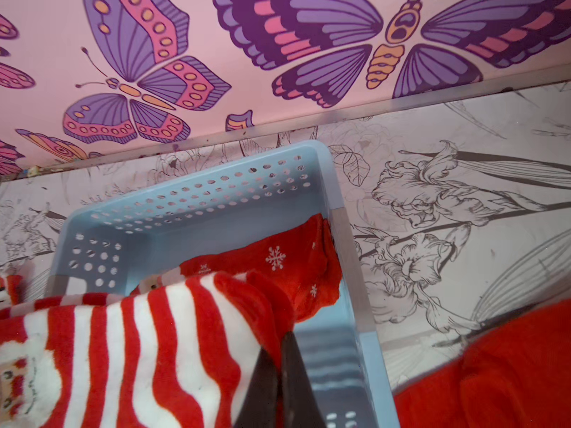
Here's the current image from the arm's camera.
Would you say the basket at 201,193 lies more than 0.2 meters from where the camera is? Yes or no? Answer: Yes.
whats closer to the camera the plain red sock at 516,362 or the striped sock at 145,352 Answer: It's the striped sock.
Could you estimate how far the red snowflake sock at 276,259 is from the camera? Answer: The red snowflake sock at 276,259 sits about 25.6 centimeters away.
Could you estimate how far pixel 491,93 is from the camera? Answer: I'd estimate 27.9 centimeters.
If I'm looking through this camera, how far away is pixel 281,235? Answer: Depth: 26.6 centimeters.
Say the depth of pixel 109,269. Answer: Around 28.2 centimeters.
